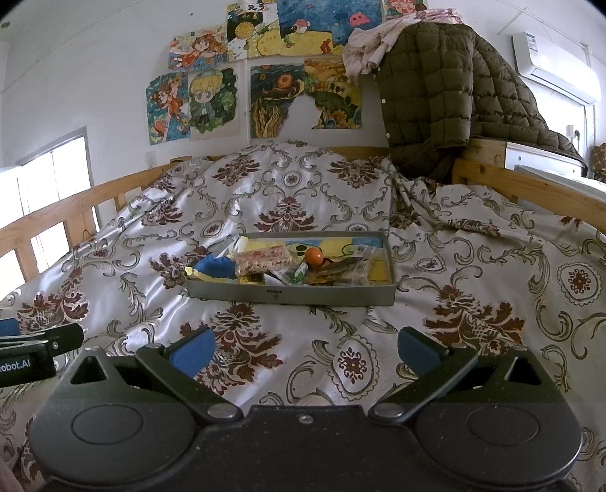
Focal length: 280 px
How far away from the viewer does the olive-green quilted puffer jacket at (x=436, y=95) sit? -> ~28.1 inches
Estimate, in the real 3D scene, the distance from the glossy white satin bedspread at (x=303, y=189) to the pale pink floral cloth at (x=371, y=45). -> ~27.6 inches
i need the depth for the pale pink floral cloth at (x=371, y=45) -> ~34.3 inches
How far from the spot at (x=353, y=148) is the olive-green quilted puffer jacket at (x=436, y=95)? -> ~20.9 inches
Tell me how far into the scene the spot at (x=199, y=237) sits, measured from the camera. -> ~27.3 inches
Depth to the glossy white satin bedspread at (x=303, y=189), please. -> ~33.2 inches
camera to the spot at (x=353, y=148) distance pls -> ~47.5 inches
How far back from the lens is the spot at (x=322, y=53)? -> ~42.0 inches
